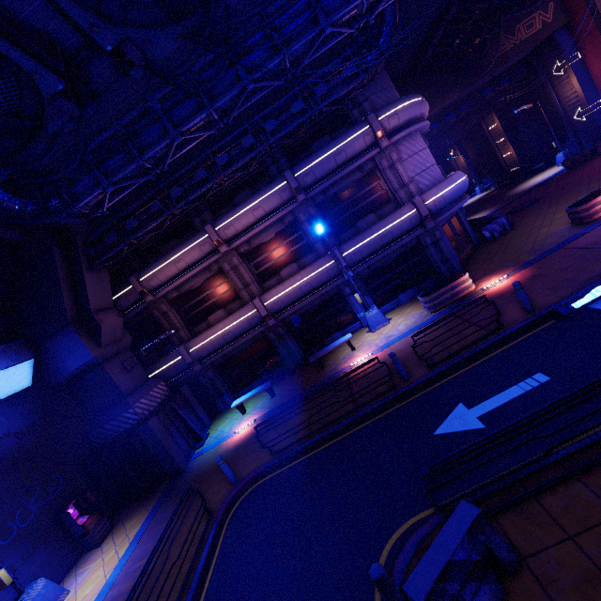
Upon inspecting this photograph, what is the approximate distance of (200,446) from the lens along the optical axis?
49.1 feet

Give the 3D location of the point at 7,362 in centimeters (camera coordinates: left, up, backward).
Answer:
(1192, -250, -1221)

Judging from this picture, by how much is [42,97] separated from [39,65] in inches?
37.8

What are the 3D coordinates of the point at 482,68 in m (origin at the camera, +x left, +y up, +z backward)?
(-13.27, 16.98, -21.95)

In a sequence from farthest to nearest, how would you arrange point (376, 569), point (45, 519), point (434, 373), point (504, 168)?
point (504, 168)
point (45, 519)
point (434, 373)
point (376, 569)

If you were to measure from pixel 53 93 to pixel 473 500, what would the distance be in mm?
11970

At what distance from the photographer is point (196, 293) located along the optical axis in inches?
694

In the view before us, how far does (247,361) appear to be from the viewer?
18.1 metres

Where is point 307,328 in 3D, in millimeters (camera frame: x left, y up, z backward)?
(-415, -1632, -17703)

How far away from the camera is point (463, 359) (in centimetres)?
921

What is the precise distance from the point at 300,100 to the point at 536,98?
26.9 meters

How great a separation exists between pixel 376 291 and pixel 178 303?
455 inches

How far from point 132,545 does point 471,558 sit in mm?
11414

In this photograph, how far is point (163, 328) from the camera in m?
17.7

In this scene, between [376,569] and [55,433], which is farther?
[55,433]

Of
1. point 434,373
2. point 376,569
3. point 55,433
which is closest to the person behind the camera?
point 376,569

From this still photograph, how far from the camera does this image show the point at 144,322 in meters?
18.0

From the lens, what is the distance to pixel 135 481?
1343 cm

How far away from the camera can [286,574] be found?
20.6 feet

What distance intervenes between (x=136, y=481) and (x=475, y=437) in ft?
46.1

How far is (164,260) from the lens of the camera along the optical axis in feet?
52.9

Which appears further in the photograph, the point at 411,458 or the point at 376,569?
the point at 411,458

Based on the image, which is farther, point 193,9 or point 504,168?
point 504,168
